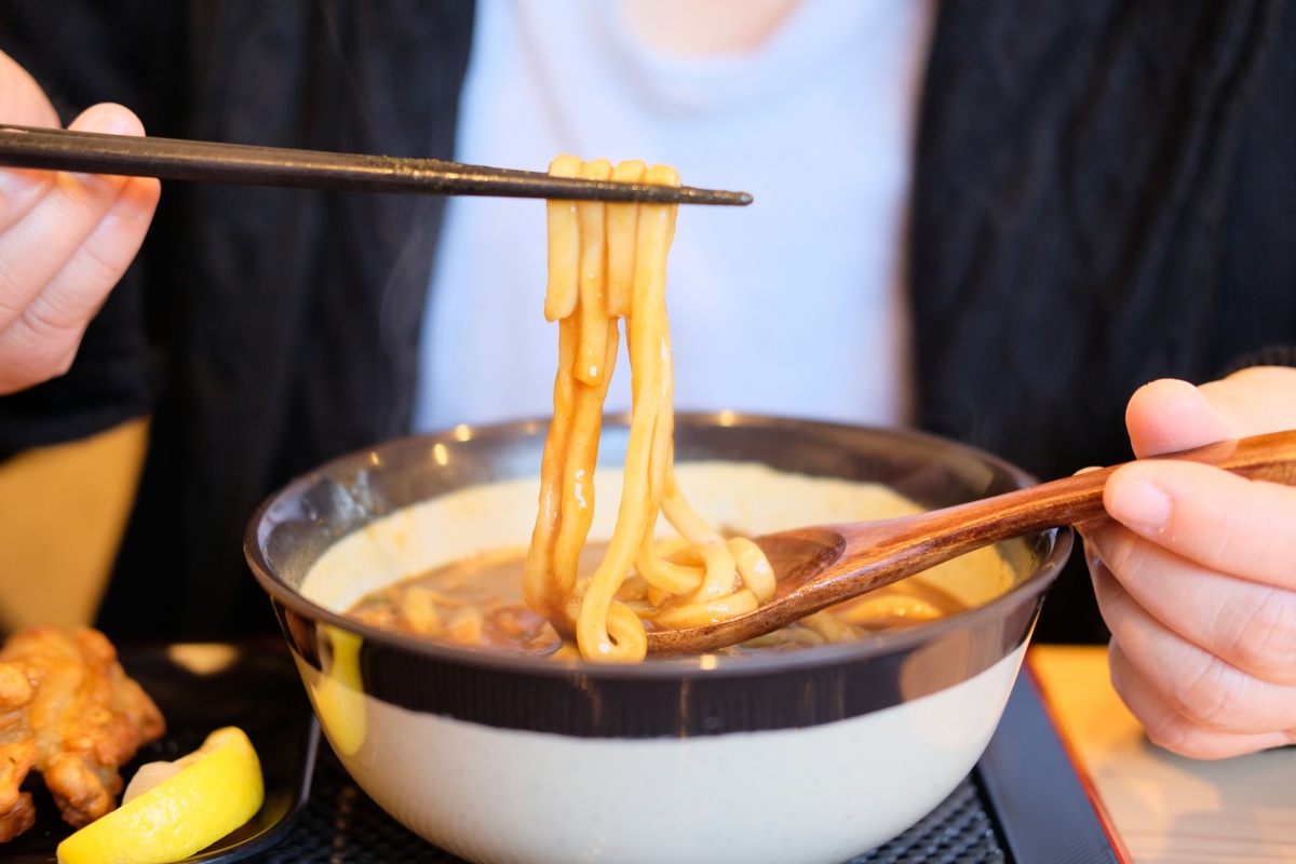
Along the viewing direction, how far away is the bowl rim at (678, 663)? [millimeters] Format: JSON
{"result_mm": 294}
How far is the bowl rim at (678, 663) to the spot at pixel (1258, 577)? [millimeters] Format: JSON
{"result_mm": 144}
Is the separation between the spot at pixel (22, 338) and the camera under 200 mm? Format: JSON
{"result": false}
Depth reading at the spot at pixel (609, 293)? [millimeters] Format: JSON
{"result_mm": 405}
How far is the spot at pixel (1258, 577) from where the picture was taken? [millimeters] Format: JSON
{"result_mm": 341}
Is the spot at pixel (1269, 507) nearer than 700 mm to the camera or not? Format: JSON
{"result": true}
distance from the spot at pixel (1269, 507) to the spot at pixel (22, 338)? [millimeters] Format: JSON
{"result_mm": 345}
